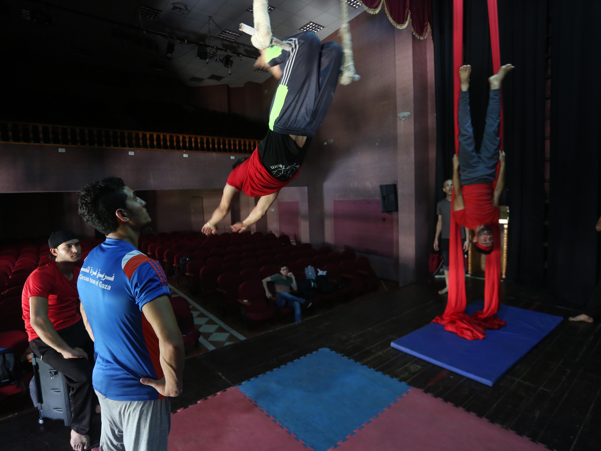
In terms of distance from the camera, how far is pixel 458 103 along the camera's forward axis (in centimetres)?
305

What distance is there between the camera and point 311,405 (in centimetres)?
243

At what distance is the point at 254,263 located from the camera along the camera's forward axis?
582cm

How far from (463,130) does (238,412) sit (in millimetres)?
3157

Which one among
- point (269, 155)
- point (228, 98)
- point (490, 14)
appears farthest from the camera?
point (228, 98)

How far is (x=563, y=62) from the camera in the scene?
4242 mm

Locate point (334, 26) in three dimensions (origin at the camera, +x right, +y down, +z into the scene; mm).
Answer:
(849, -4914, 7782)

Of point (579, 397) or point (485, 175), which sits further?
point (485, 175)

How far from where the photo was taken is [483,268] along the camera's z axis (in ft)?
19.2

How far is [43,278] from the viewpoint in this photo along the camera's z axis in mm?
2146

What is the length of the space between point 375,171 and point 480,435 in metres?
5.72

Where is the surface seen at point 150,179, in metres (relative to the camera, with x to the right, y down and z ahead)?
(-3.29, -1.02, 7.06)

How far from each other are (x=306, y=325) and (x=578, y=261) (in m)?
3.82

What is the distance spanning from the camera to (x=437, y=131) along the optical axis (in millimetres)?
5925

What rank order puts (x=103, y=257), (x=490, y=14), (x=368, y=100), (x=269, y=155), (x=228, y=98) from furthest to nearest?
(x=228, y=98), (x=368, y=100), (x=490, y=14), (x=269, y=155), (x=103, y=257)

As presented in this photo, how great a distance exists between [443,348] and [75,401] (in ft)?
10.2

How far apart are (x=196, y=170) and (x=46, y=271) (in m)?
5.72

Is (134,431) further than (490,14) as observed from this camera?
No

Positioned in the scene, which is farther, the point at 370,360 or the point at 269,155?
the point at 370,360

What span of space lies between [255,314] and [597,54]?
18.2 feet

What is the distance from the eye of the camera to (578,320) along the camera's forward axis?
362 centimetres

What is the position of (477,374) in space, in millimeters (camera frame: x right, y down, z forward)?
(1501, 1268, 2641)

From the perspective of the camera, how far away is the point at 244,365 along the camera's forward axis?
303 cm
